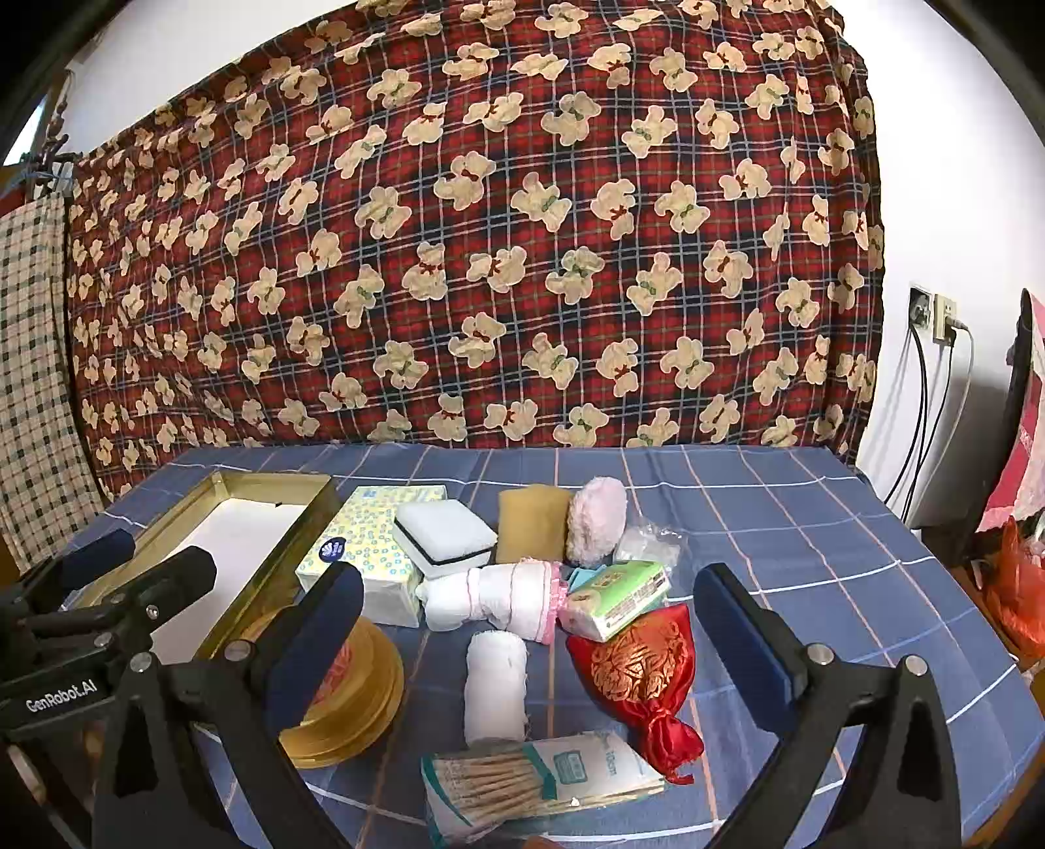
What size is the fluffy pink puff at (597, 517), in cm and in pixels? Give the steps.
Actual span ≈ 6.7 cm
Edges: (594, 561), (600, 477)
Span in the image = sqrt((600 - 594)^2 + (561 - 477)^2) = 84 px
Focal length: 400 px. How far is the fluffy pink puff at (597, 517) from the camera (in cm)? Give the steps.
Distance from the camera = focal length * actual span / span in the image = 400 * 6.7 / 84 = 31.9 cm
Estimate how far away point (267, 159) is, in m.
0.381
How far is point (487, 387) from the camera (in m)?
0.526
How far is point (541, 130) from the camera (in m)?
0.362
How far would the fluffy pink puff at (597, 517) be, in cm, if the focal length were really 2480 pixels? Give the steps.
Distance from the camera = focal length * actual span / span in the image = 2480 * 6.7 / 84 = 197.8 cm
